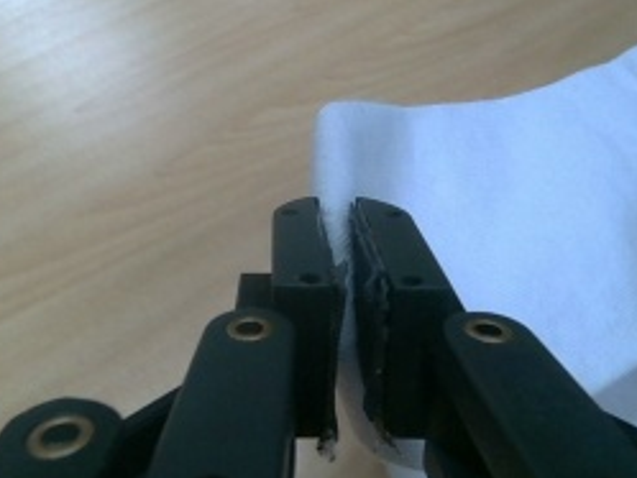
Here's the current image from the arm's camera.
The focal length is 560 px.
Who's farther from the camera here, the spot at (152, 34) or the spot at (124, 129)?
=> The spot at (152, 34).
I'd like to know the distance between the spot at (141, 433) and the spot at (180, 215). [cm]
=> About 15.8 cm.
What is the distance between the camera and the spot at (441, 456)? [cm]
=> About 8.0 cm.
At what distance from the camera does the spot at (172, 341) appear? [cm]
=> About 18.8 cm.
How far apart, point to point, are the spot at (180, 172) and the spot at (152, 34)? [cm]
=> About 9.4 cm.
How much distance separates the camera from the spot at (141, 433)? [cm]
=> About 6.7 cm.
How far away does the spot at (180, 215) sit from the point where this was shot? [cm]
=> About 21.8 cm.
